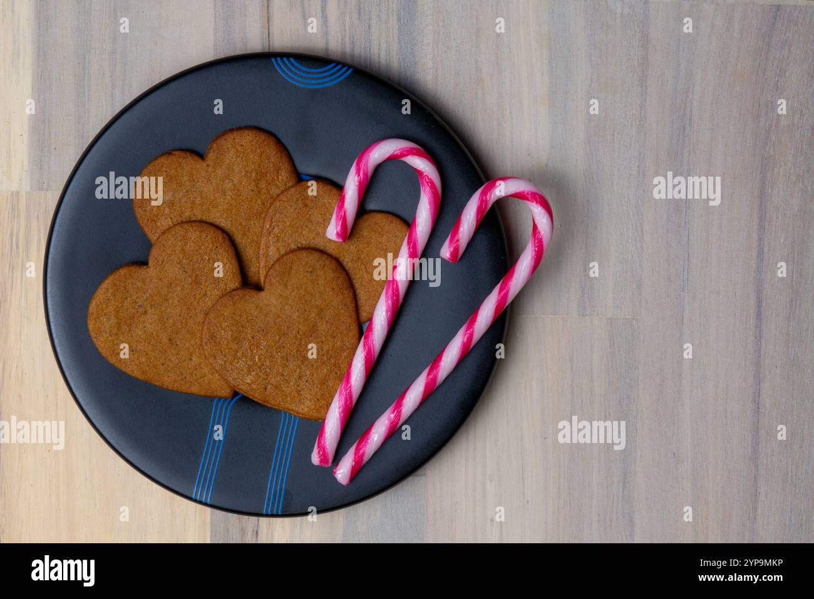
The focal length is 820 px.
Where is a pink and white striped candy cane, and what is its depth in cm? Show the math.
Pixel: (391, 284)
Edges: (328, 465), (406, 141)
Apparent size = √((406 − 328)² + (465 − 141)²) = 333 px
Actual size ≈ 14.3 cm
Depth = focal length × actual size ÷ apparent size = 820 × 14.3 ÷ 333 = 35.2 cm
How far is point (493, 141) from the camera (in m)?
0.381
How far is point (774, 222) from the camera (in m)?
0.394
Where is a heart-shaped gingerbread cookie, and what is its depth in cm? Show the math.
Pixel: (166, 309)
Edges: (137, 377), (203, 222)
Apparent size = √((203 − 137)² + (377 − 222)²) = 168 px
Actual size ≈ 7.3 cm
Depth = focal length × actual size ÷ apparent size = 820 × 7.3 ÷ 168 = 35.6 cm
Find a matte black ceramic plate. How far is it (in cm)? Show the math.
Pixel: (318, 148)
Edges: (247, 510), (292, 57)
Apparent size = √((292 − 247)² + (510 − 57)²) = 455 px
Actual size ≈ 20.0 cm
Depth = focal length × actual size ÷ apparent size = 820 × 20.0 ÷ 455 = 36.0 cm
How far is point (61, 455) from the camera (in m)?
0.378
